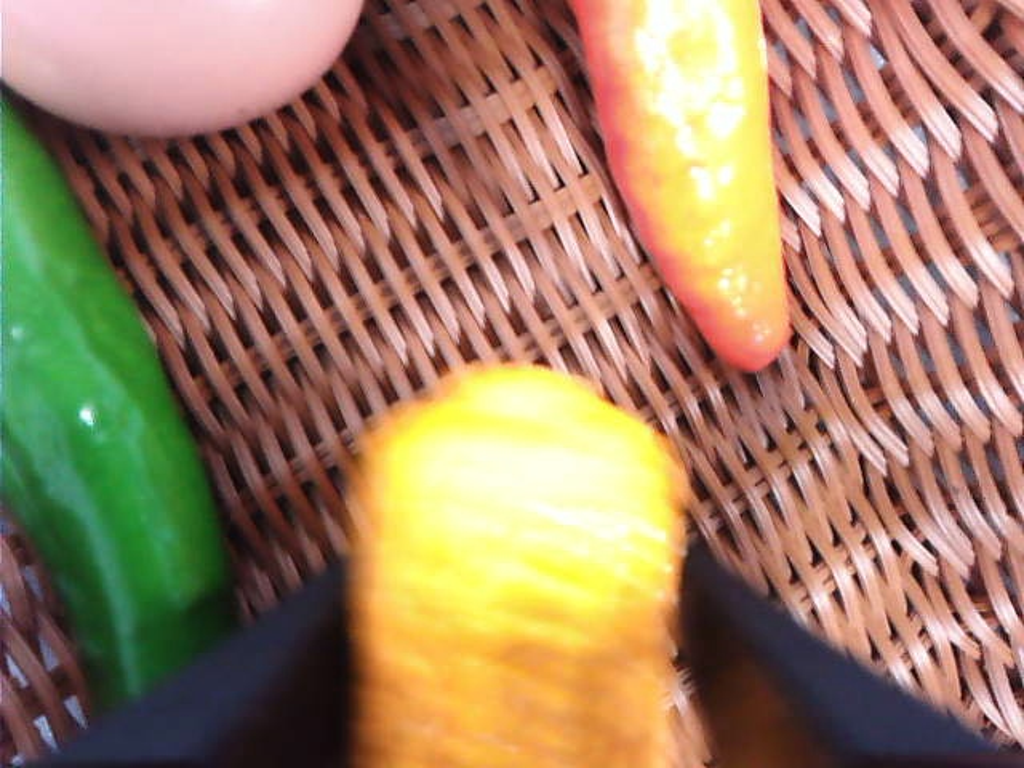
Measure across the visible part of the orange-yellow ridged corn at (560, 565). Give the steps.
Real span ≈ 4.5 cm
Edge pixels: (349, 565), (680, 565)
Apparent span = 680 - 349 = 331 px
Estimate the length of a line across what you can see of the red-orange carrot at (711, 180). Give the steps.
Real span ≈ 2.6 cm
Edge pixels: (619, 189), (773, 175)
Apparent span = √((773 - 619)² + (189 - 175)²) = 155 px
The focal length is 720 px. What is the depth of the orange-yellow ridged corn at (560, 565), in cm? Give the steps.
Depth = focal length · real span / apparent span = 720 · 4.5 / 331 = 9.8 cm
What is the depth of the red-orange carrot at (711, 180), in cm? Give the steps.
Depth = focal length · real span / apparent span = 720 · 2.6 / 155 = 12.1 cm
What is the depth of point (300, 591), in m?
0.102
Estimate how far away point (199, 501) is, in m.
0.117
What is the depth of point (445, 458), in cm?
8.9
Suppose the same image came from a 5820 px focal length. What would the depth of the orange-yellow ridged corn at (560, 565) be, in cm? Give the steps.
Depth = focal length · real span / apparent span = 5820 · 4.5 / 331 = 79.1 cm
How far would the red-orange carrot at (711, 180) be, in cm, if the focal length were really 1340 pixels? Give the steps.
Depth = focal length · real span / apparent span = 1340 · 2.6 / 155 = 22.5 cm
